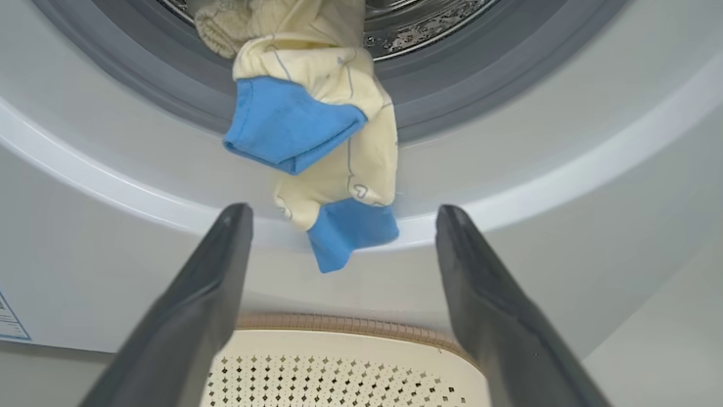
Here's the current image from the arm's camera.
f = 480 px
Input: Next, the distance between the clothes at pixel [315, 101] and the big white washing machine at pixel [628, 101]. Report lengths in meters.
Output: 0.165 m.
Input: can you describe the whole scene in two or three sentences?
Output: a front-loading washing machine fills most of the view, with a cream and blue garment spilling out over the rim of its opening. two dark gripper fingers reach in from the bottom of the photo. below the machine there's a cream basket with lots of small holes and a tan rim.
Input: From this vantage point, how far off is the clothes at pixel [315, 101] in meters?
Output: 0.223 m.
Input: Between the surface at [397, 189] and the grey seal at pixel [108, 33], which is at greater depth?
Output: The surface at [397, 189].
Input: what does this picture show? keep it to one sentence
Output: a gripper is in front of an open washing machine with some laundry hanging out of it and a basket below.
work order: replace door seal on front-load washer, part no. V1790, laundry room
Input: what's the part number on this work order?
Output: it's V1790
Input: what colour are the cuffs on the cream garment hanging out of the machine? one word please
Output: blue
